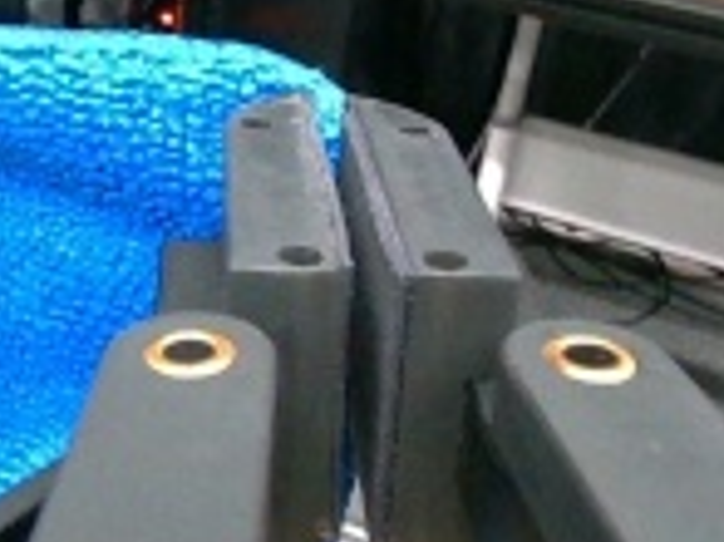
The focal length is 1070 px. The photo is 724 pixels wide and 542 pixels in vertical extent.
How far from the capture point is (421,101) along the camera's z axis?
1982 millimetres

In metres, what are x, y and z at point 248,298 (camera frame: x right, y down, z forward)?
(-0.009, 0.002, 0.079)

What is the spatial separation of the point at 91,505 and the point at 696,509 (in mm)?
32

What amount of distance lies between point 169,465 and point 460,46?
190.4cm

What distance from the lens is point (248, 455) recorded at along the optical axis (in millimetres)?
62

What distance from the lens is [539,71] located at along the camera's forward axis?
184.4 centimetres

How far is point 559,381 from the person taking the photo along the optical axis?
0.072m

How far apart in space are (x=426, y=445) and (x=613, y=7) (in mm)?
877

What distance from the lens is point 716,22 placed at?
2.909ft

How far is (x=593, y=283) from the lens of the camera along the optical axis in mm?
1960

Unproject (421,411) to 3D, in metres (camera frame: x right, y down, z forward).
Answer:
(0.004, 0.010, 0.082)

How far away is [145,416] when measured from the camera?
65 millimetres

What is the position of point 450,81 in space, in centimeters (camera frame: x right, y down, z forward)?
(15.5, -34.5, 194.2)

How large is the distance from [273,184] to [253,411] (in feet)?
0.101

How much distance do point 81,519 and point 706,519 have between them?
3.3cm

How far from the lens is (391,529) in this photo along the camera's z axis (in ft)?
0.282

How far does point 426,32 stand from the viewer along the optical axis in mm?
1921
